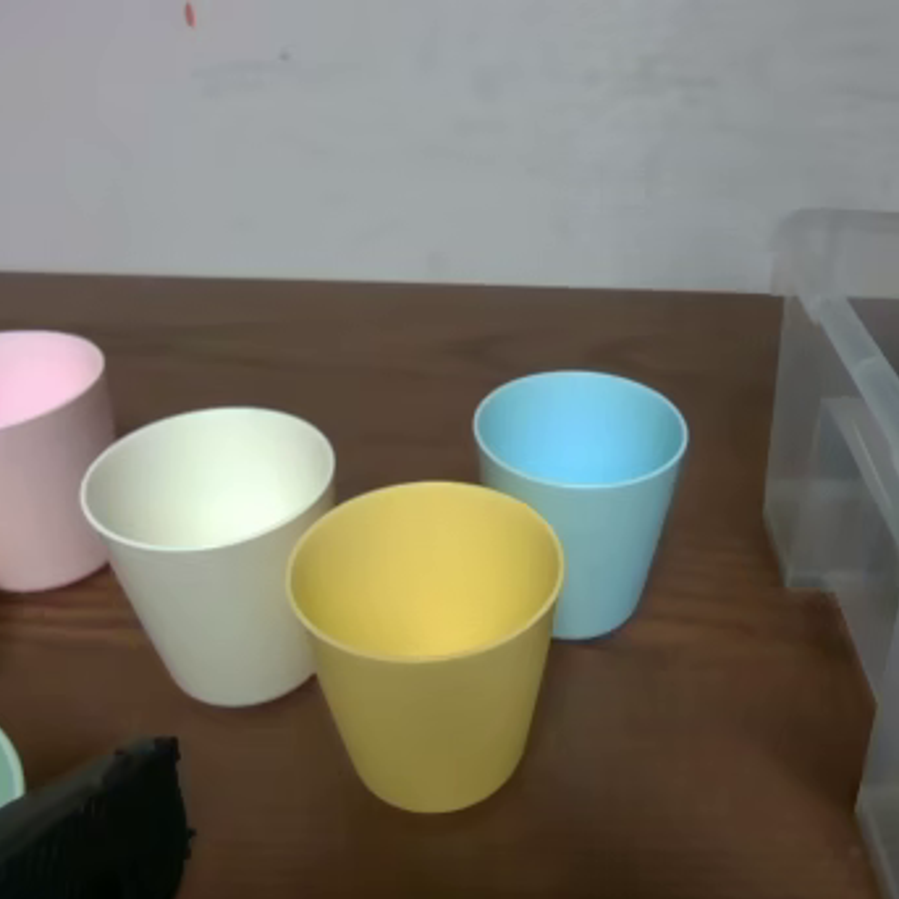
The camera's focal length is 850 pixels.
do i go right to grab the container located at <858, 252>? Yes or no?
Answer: Yes.
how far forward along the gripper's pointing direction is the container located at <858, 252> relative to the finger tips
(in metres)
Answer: About 0.292 m.
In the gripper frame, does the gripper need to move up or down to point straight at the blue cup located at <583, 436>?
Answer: You'd move down.
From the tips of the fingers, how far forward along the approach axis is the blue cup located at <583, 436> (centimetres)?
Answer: About 24.1 cm along the axis.
